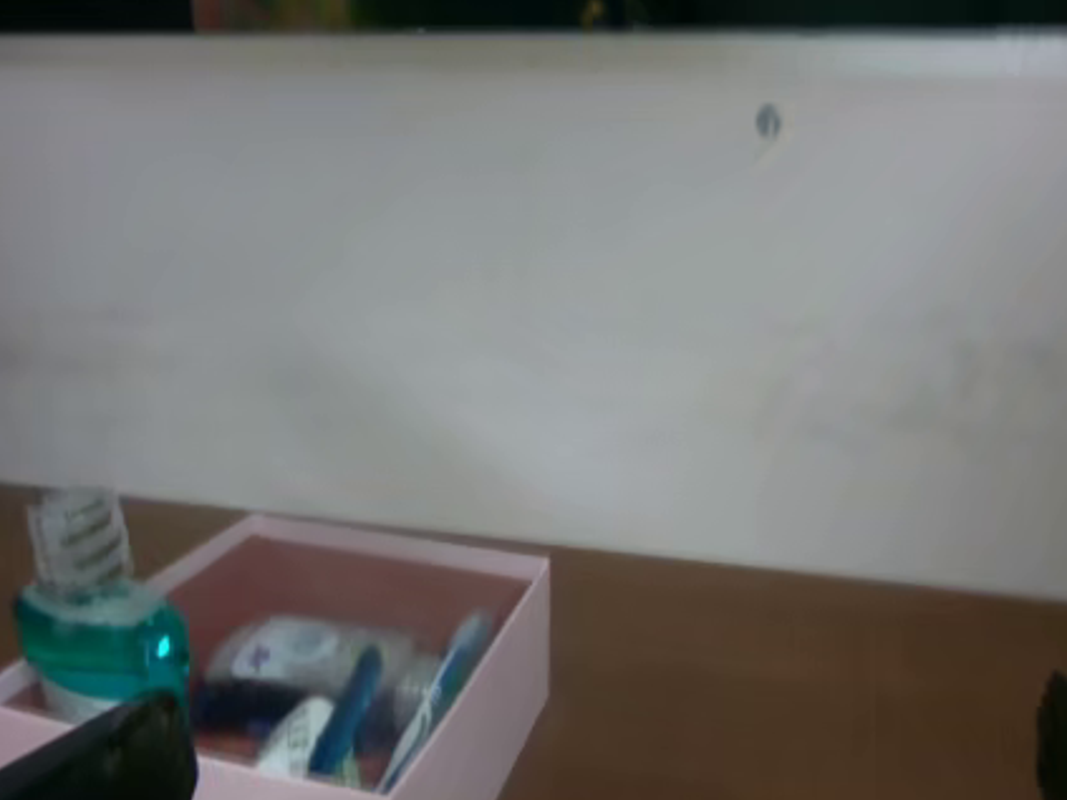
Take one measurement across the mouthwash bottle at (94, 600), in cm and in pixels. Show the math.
Actual size: about 5.0 cm
Opposite edges: (17, 618), (147, 588)
Apparent size = sqrt((147 - 17)^2 + (618 - 588)^2) = 133 px
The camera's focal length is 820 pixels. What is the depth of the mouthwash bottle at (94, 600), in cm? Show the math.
Depth = focal length * actual size / apparent size = 820 * 5.0 / 133 = 30.8 cm
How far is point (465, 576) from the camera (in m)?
0.474
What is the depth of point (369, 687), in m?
0.416
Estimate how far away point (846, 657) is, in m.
0.542
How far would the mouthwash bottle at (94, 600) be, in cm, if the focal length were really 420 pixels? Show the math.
Depth = focal length * actual size / apparent size = 420 * 5.0 / 133 = 15.8 cm
